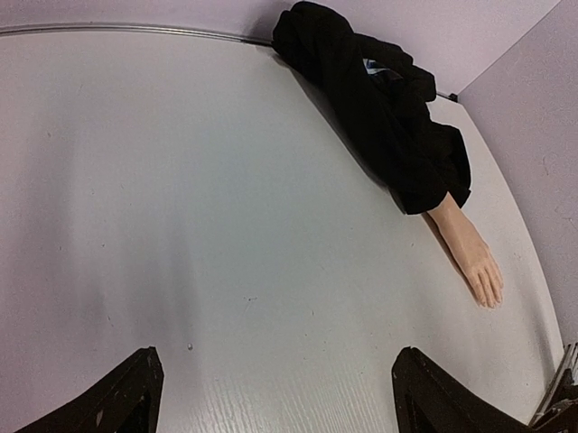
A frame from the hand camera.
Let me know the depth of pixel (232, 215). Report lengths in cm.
around 26.9 cm

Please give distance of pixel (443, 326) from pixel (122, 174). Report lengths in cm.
around 38.2 cm

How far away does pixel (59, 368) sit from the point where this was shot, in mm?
around 154 mm

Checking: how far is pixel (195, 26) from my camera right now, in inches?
around 15.4 in

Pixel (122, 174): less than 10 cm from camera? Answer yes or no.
no

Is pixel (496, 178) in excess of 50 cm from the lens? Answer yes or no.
yes

